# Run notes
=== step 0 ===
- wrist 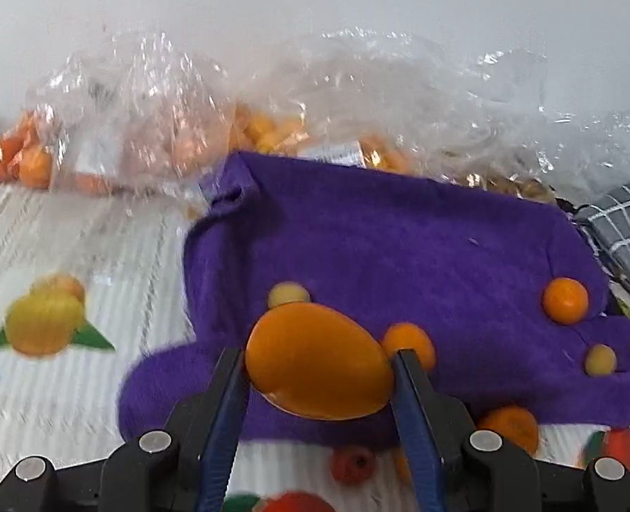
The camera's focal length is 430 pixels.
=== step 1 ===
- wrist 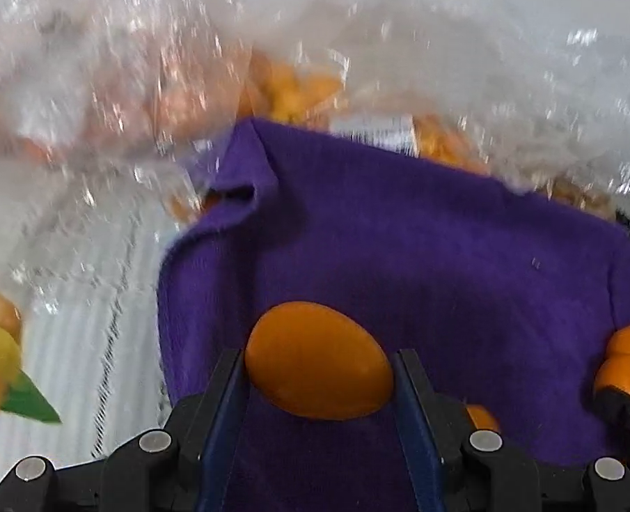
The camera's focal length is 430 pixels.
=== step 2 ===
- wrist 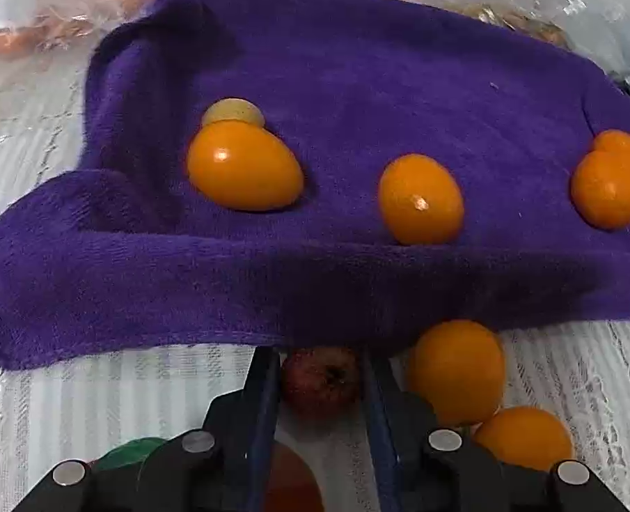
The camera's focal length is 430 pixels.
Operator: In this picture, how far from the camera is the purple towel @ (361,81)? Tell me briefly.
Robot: Estimated at 227 millimeters.
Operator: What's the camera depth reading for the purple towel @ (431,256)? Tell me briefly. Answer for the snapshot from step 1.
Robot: I'd estimate 252 millimeters.
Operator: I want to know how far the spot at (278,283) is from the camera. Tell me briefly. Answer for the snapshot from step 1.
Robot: It's about 210 millimeters away.
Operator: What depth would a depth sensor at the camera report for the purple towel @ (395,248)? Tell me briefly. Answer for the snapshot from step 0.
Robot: 336 millimeters, roughly.
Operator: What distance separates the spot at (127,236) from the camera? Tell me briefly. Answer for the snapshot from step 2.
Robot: I'd say 104 millimeters.
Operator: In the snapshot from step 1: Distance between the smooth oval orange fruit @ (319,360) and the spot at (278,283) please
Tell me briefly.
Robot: Best guess: 106 millimeters.
